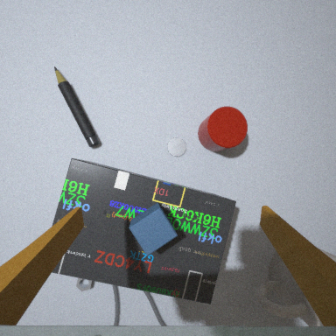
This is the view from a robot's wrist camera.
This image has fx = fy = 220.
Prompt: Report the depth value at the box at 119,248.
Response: 196mm

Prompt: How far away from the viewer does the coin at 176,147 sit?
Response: 271mm

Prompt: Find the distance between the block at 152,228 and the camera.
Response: 168mm

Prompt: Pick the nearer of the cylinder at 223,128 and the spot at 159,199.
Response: the spot at 159,199

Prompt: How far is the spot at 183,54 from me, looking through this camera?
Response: 276mm

